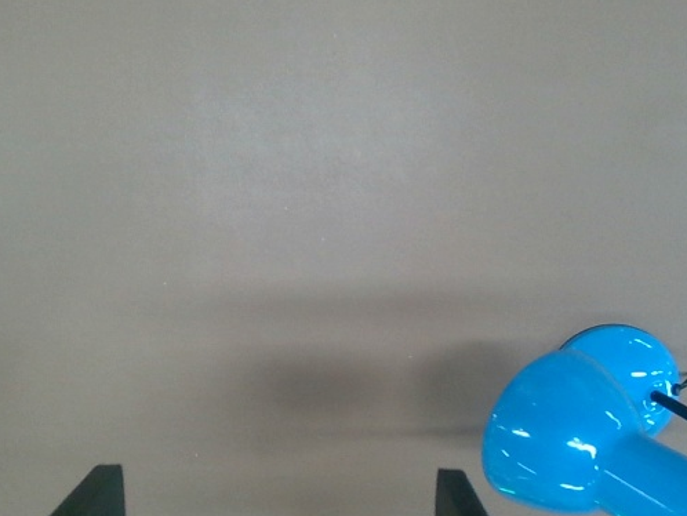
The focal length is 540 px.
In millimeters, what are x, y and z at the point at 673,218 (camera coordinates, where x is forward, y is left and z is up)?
(559, -337, 40)

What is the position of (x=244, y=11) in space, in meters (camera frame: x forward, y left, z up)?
(0.525, 0.096, 0.239)

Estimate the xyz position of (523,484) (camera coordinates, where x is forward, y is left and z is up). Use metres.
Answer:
(0.340, -0.116, -0.146)

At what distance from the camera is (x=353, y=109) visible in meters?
0.538

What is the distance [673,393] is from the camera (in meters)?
0.566

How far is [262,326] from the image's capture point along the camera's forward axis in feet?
1.823

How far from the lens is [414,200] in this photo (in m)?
0.548

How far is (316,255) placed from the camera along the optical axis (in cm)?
55.1

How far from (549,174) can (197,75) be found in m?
0.365

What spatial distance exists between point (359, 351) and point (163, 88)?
13.05 inches

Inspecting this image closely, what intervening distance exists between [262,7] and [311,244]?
235mm

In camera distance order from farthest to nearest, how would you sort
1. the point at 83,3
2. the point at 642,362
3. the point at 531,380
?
the point at 642,362, the point at 83,3, the point at 531,380

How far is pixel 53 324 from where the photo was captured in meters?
0.548

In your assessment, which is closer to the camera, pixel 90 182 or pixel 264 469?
pixel 90 182

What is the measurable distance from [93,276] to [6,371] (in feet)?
0.477

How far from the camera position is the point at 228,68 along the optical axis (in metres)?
0.530

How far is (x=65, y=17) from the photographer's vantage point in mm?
520

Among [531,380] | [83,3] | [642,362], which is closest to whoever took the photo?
[531,380]

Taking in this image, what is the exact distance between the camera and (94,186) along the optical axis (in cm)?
53.6

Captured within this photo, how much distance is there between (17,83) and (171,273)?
0.242 meters

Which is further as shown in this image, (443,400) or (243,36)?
(443,400)

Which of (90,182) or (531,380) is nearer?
(531,380)

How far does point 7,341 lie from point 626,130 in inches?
26.64
